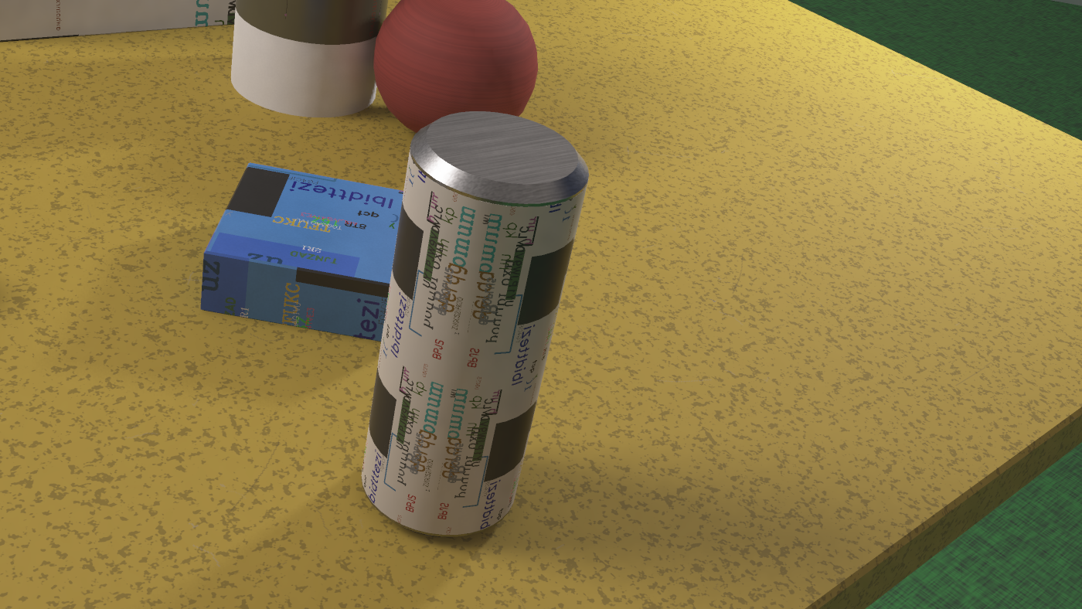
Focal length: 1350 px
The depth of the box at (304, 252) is 52.4cm.
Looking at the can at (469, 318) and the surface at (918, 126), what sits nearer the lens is the can at (469, 318).
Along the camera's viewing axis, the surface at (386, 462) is 43.3cm out.
